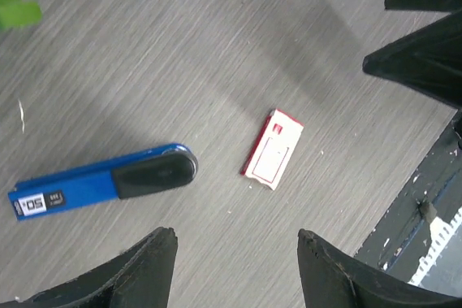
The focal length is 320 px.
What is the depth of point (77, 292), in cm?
7.4
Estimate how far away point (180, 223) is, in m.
0.321
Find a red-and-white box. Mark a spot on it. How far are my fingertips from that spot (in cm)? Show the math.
Where the fingertips would meet: pixel (234, 234), depth ≈ 14.9 cm
Red-and-white box: pixel (282, 132), depth ≈ 33.0 cm
Forward = object depth - fingertip depth = 33.0 - 14.9 = 18.1 cm
Right of the fingertips ≈ 4.5 cm
Down from the fingertips ≈ -8.3 cm
Total distance = sqrt(forward^2 + right^2 + down^2) = sqrt(18.1^2 + 4.5^2 + (-8.3)^2) = 20.4 cm
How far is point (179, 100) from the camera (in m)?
0.300
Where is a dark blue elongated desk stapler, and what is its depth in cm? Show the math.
Pixel: (168, 167)
Edges: (12, 206), (196, 160)
Apparent span = sqrt((196 - 12)^2 + (206 - 160)^2) = 190 px
Actual span ≈ 14.4 cm
Depth = focal length * actual span / apparent span = 320 * 14.4 / 190 = 24.3 cm
